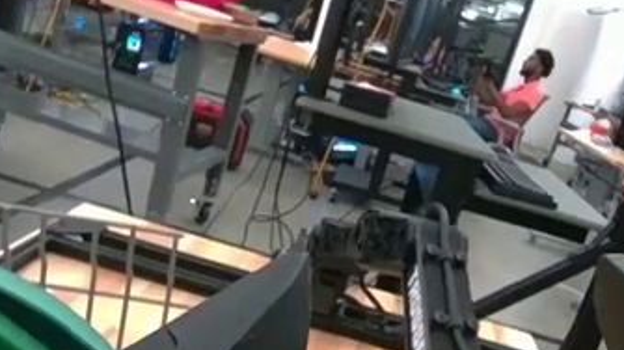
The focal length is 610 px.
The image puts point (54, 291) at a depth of 0.77 meters.
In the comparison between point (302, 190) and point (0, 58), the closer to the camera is point (0, 58).
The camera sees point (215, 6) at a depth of 2.59 meters.
